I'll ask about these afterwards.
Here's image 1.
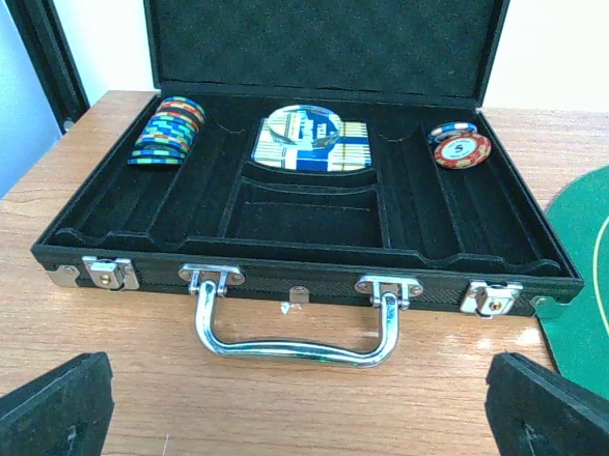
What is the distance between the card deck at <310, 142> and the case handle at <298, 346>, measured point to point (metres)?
0.169 m
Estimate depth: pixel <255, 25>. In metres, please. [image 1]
0.344 m
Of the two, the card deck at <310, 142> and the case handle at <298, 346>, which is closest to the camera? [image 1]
the case handle
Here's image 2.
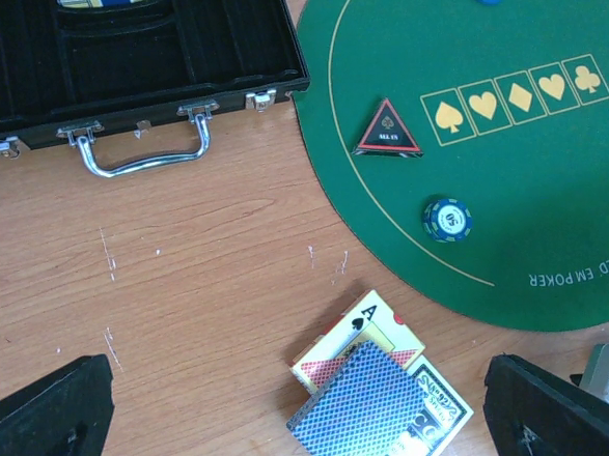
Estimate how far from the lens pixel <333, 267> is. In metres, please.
0.357 m
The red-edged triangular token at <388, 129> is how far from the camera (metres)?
0.384 m
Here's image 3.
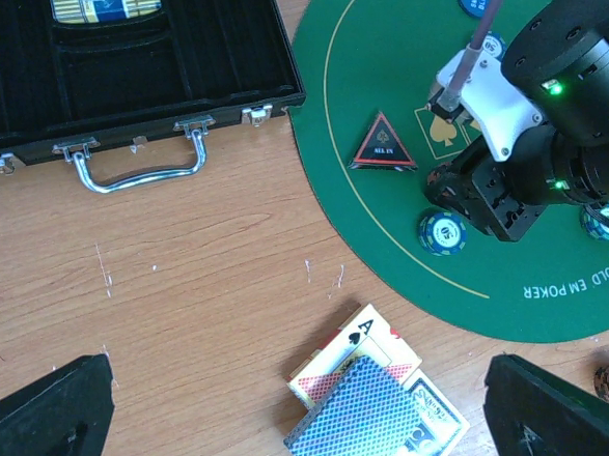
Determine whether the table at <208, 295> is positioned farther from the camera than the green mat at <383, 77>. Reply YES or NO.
NO
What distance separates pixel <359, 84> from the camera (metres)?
0.410 m
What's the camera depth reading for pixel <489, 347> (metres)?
0.373 m
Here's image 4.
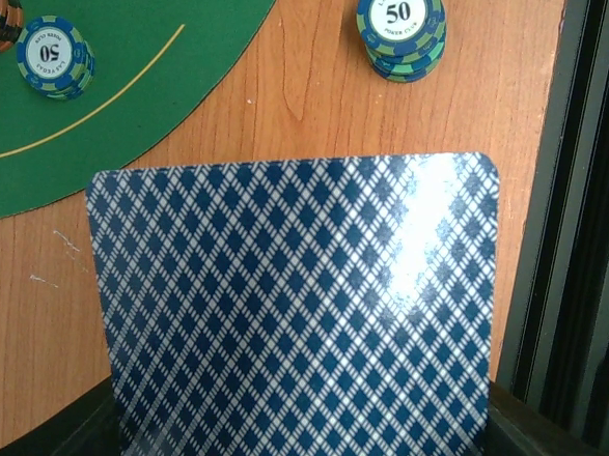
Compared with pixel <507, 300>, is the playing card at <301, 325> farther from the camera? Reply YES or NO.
NO
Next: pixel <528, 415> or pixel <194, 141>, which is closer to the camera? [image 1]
pixel <528, 415>
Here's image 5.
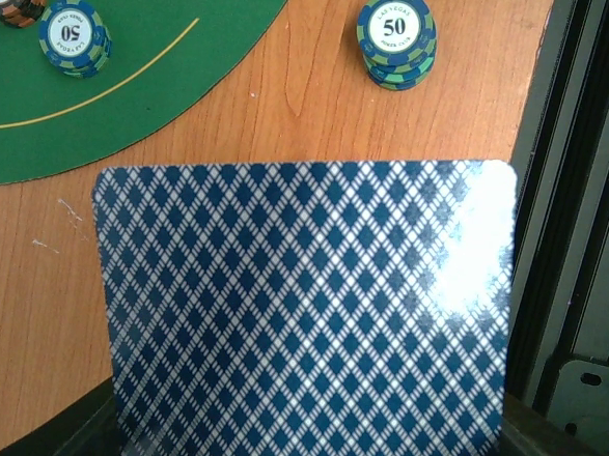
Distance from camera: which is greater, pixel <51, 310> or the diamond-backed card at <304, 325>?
pixel <51, 310>
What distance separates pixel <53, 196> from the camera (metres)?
0.257 m
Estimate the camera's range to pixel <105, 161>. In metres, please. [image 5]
0.254 m
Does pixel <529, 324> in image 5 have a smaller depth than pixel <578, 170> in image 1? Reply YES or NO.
YES
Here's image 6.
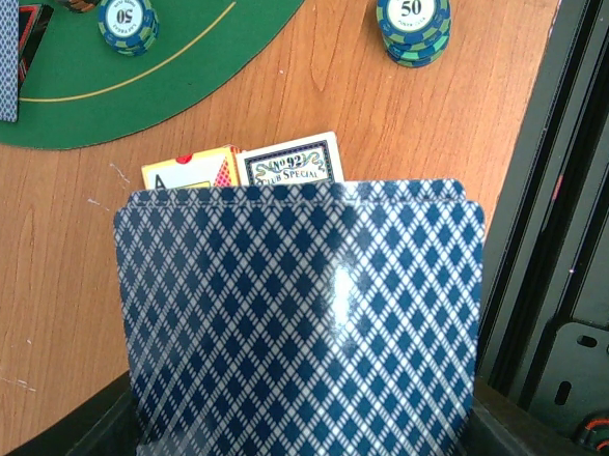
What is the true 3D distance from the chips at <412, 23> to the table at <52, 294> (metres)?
0.321 m
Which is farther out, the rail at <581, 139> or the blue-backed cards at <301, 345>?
the rail
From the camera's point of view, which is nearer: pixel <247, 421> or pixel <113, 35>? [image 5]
pixel <247, 421>
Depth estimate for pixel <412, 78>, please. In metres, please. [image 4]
0.210 m
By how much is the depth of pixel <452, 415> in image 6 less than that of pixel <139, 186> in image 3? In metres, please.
0.283 m
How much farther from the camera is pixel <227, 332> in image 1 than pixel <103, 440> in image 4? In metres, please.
0.158 m
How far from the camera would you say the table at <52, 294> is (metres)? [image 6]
0.311 m
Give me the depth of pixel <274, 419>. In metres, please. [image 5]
0.062 m
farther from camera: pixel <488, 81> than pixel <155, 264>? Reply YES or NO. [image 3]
NO
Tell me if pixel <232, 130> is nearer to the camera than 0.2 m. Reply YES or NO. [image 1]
NO
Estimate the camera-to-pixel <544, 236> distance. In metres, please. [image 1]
0.240 m
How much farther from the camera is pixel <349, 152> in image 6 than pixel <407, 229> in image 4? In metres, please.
0.206 m
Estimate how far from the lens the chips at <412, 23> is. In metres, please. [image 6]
0.241 m
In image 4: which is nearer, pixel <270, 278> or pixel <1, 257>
pixel <270, 278>
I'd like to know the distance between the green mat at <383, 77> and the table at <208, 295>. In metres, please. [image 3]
0.277 m
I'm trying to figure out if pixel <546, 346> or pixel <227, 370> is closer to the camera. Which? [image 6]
pixel <227, 370>
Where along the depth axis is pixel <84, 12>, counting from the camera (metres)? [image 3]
0.348 m
